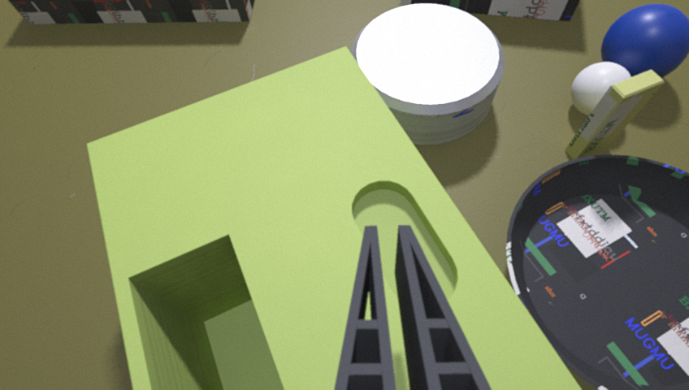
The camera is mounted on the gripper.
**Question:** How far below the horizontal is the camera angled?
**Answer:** 61°.

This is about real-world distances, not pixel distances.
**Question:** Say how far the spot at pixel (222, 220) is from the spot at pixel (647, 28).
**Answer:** 23.9 centimeters.

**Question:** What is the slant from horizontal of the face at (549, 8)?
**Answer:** 90°.

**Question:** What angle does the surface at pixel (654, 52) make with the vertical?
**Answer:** 28°.

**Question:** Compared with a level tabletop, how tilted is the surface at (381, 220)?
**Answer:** 0°.

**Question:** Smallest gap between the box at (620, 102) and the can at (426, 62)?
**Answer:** 4.7 centimeters.

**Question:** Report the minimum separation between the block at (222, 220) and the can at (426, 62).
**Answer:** 1.3 centimeters.

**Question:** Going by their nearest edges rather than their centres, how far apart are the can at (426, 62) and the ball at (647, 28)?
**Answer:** 6.4 centimeters.

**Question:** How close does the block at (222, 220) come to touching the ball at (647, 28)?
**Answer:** 15.2 centimeters.

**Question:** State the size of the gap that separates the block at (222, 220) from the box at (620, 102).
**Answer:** 10.3 centimeters.

